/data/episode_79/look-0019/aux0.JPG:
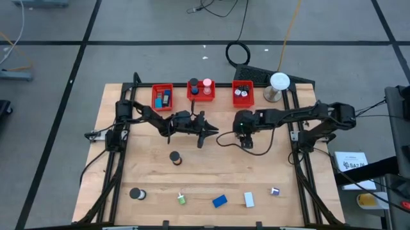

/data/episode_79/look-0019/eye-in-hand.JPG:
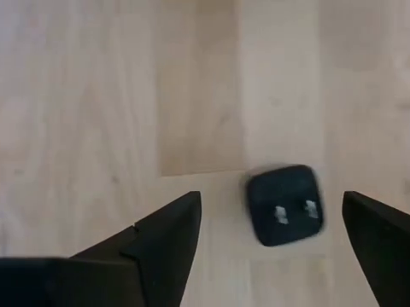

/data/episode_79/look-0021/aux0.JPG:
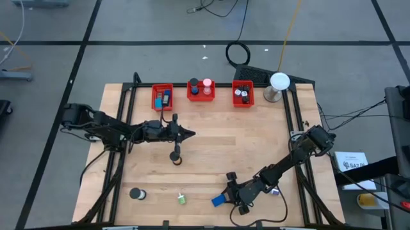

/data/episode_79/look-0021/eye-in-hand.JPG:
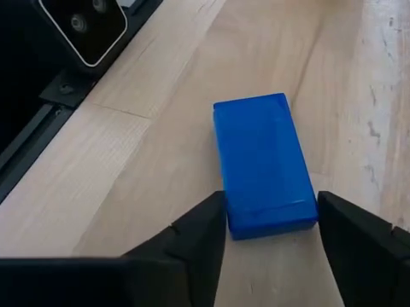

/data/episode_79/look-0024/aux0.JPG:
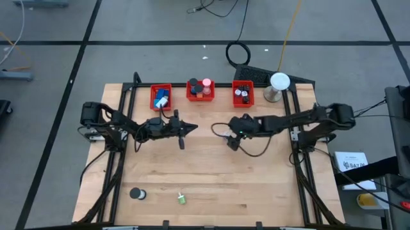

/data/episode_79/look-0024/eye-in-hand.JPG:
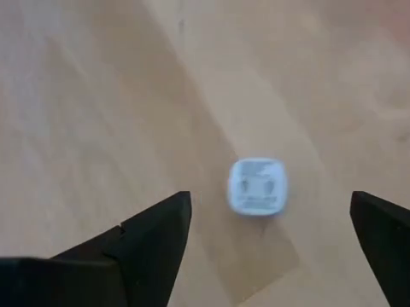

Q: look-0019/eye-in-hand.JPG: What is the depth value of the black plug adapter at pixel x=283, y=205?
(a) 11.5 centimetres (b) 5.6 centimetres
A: a
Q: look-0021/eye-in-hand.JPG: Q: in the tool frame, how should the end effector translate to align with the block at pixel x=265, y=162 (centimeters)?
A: left 0.3 centimetres, up 1.6 centimetres
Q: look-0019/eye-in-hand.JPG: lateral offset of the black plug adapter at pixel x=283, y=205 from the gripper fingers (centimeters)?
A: right 0.6 centimetres
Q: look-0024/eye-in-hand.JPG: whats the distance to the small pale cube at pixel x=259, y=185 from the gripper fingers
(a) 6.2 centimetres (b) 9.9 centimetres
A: a
